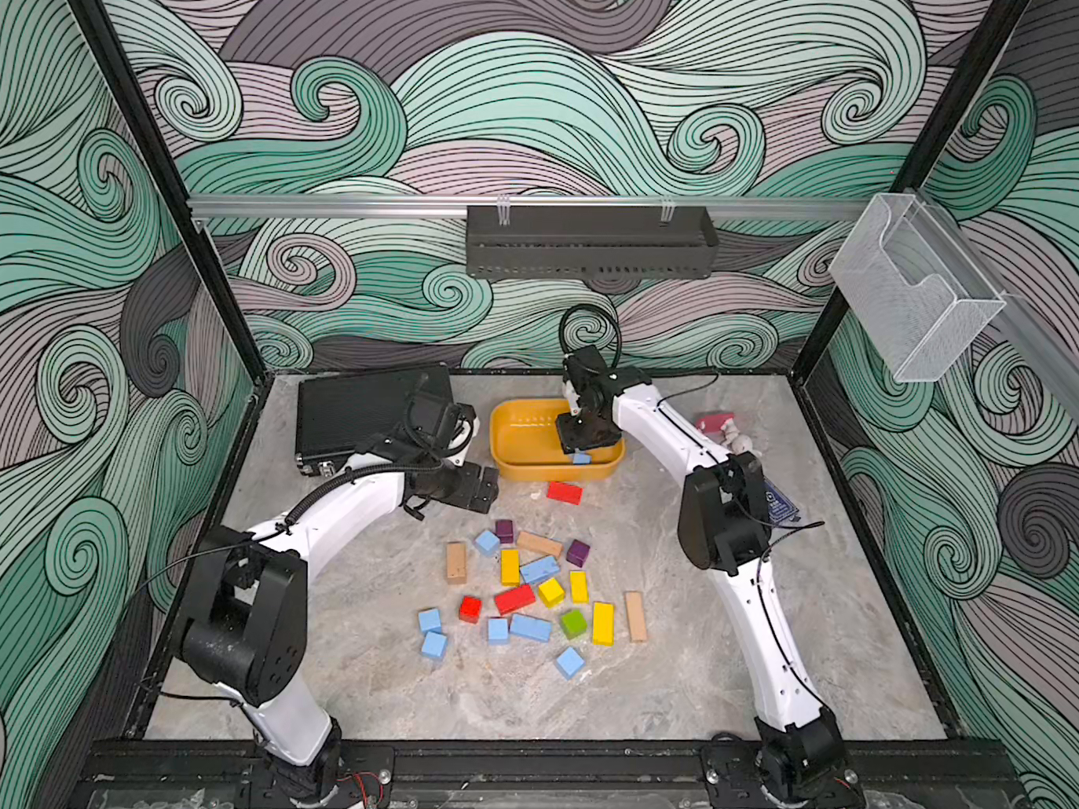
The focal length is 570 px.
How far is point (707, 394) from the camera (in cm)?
120.2
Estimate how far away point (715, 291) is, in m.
1.125
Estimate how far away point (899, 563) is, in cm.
97.9
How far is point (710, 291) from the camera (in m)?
1.130
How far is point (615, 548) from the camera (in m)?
0.973
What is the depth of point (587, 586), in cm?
91.9
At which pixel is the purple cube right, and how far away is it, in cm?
(578, 551), 94.7 cm
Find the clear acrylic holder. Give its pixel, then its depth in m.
(914, 288), 0.802 m
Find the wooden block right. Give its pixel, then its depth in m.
(637, 609), 0.891 m
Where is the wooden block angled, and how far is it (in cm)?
(525, 539), 97.6 cm
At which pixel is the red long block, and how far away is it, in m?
(521, 596), 0.911 m
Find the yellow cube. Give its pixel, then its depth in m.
(553, 594), 0.896 m
